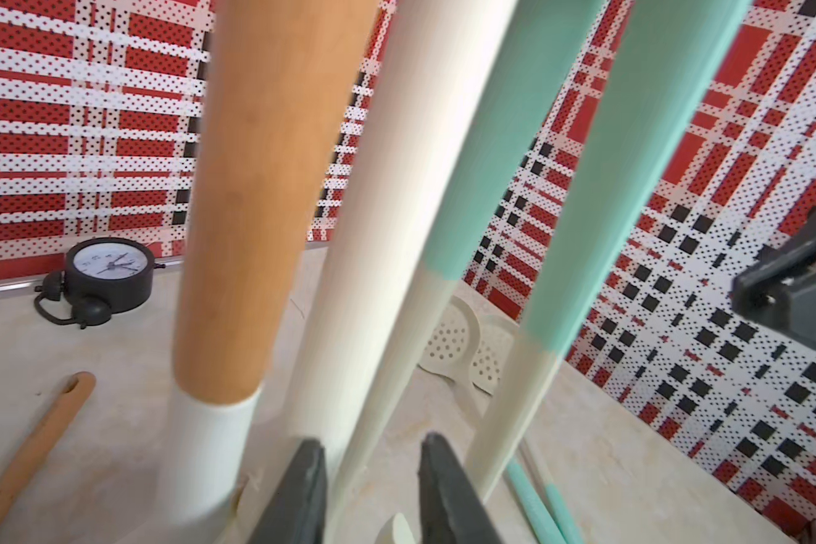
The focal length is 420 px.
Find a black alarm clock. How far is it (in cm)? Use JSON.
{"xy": [102, 283], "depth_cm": 43.9}
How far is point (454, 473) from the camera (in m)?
0.080
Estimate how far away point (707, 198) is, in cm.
60.3
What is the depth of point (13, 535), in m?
0.276
